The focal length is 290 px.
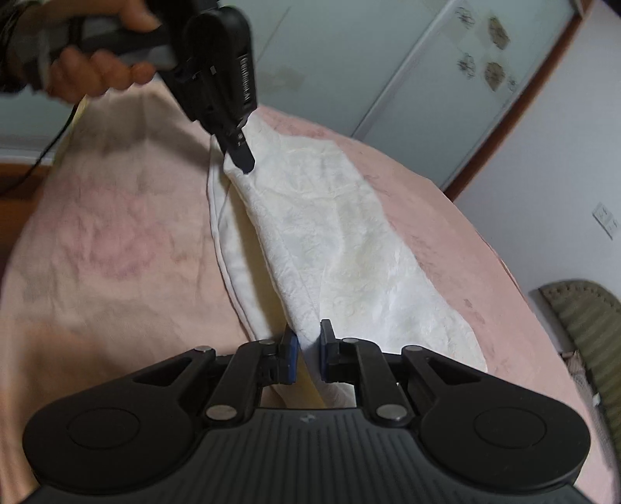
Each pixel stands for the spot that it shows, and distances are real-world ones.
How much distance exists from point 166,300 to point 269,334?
6.7 cm

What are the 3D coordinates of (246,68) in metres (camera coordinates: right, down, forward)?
(-0.041, -0.126, 0.155)

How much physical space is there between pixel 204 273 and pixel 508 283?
0.695 meters

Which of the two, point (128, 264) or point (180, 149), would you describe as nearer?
point (128, 264)

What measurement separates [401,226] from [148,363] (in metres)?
0.382

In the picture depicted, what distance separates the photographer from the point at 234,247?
200 mm

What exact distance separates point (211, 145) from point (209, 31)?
0.178 metres

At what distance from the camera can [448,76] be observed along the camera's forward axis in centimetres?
89.9

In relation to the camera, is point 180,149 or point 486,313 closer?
point 180,149

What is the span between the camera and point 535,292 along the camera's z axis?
1.110 metres

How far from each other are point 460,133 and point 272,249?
1414mm

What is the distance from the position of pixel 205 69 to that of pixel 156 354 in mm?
187

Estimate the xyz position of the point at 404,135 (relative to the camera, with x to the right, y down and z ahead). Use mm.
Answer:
(400, -531, 1088)

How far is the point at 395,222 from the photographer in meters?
0.416

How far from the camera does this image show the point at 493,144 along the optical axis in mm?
1272

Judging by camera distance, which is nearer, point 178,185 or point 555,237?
point 178,185

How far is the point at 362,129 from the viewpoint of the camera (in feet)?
3.258

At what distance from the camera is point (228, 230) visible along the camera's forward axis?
21.4 centimetres

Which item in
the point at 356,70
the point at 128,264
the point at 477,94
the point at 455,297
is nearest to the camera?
the point at 128,264

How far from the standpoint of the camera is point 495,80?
3.163ft

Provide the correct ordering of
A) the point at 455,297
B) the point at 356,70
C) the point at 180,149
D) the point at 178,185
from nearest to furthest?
the point at 178,185 → the point at 180,149 → the point at 455,297 → the point at 356,70

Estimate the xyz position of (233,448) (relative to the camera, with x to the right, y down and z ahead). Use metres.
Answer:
(-0.015, 0.036, 0.046)

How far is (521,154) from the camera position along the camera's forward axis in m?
1.176
